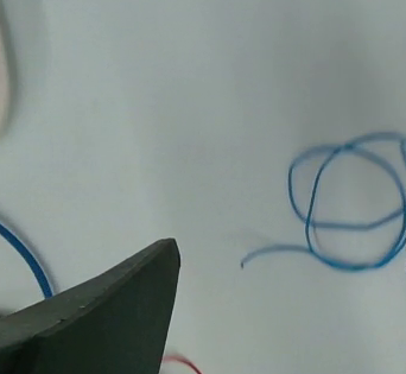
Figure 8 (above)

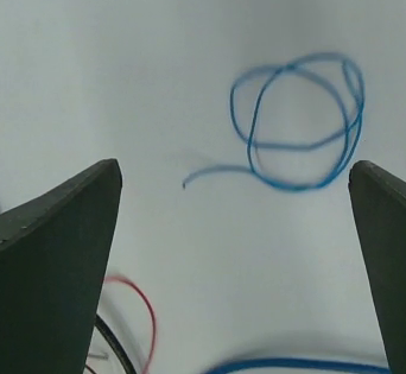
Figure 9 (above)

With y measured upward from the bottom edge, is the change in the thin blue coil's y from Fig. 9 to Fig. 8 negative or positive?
negative

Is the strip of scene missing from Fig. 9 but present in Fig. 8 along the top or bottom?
top

